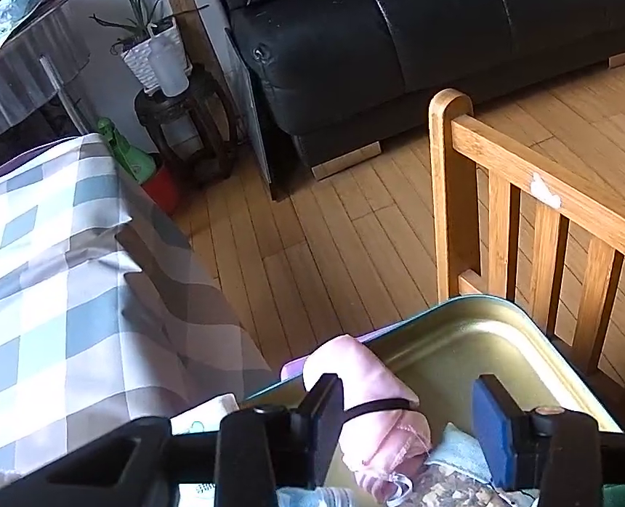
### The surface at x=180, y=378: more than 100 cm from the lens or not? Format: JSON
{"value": false}

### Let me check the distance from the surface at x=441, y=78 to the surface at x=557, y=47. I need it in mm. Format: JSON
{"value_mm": 294}

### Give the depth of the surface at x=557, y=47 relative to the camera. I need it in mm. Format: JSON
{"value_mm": 1033}

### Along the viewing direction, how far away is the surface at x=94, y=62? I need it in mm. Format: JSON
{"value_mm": 1117}

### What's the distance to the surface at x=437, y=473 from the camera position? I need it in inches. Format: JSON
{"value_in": 10.1}

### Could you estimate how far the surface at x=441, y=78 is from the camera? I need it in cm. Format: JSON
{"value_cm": 100.9}

